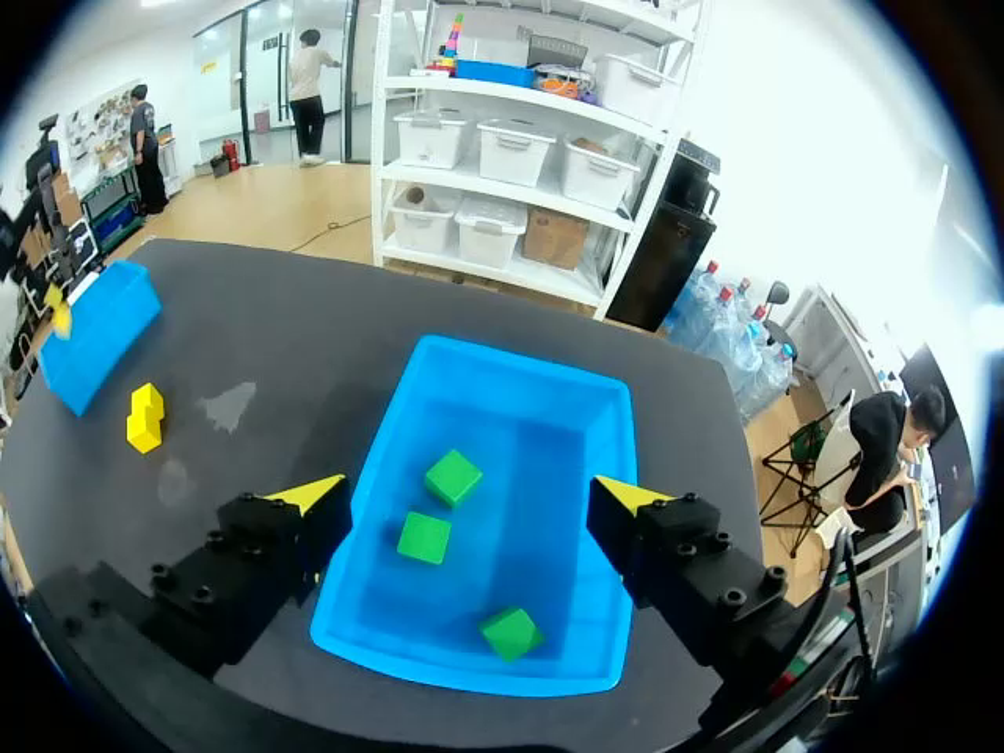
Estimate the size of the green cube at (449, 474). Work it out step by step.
Actual size ~ 3.2 cm
Opposite edges: (437, 462), (468, 493)
Size in pixels = sqrt((468 - 437)**2 + (493 - 462)**2) = 44 px
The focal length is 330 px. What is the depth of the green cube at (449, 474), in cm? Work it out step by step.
Depth = focal length * actual size / size in pixels = 330 * 3.2 / 44 = 24.0 cm
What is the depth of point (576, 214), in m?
1.141
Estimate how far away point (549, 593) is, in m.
0.200
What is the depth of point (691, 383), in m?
0.373
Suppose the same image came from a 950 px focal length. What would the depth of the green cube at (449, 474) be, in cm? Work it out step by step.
Depth = focal length * actual size / size in pixels = 950 * 3.2 / 44 = 69.1 cm
